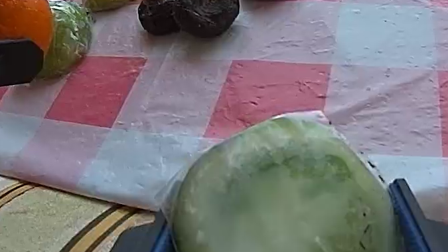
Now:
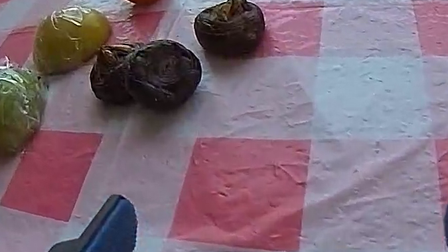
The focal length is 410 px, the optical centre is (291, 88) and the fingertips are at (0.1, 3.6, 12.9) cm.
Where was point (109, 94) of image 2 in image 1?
[154, 25]
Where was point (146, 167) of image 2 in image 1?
[186, 83]
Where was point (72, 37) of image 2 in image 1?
out of view
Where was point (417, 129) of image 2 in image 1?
[423, 62]
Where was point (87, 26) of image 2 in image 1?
out of view
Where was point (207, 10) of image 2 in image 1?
out of view
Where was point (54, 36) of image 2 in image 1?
out of view
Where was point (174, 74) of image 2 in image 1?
[216, 7]
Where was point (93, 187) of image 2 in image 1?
[137, 100]
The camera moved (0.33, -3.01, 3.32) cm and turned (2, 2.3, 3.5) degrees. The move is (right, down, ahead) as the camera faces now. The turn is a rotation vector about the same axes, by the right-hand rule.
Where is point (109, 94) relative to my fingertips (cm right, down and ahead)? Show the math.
Same point in image 1: (154, 25)
Lens distortion: too large to triangulate
Depth by eye ≈ 21.4 cm
Right of the camera ≈ -10.2 cm
Down from the camera ≈ 0.3 cm
From the fingertips = (right, down, depth) − fingertips = (-10.2, 0.3, 21.4) − (0.1, 3.6, 12.9) = (-10.3, -3.3, 8.5) cm
Would the fingertips close on that exact spot? no
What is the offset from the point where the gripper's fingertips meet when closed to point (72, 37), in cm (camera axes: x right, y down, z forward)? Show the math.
Same point in image 1: out of view, so can't triangulate
Depth by eye ≈ 24.9 cm
Right of the camera ≈ -14.9 cm
Down from the camera ≈ -3.4 cm
From the fingertips = (right, down, depth) − fingertips = (-14.9, -3.4, 24.9) − (0.1, 3.6, 12.9) = (-15.0, -7.0, 12.0) cm
Would the fingertips close on that exact spot? no
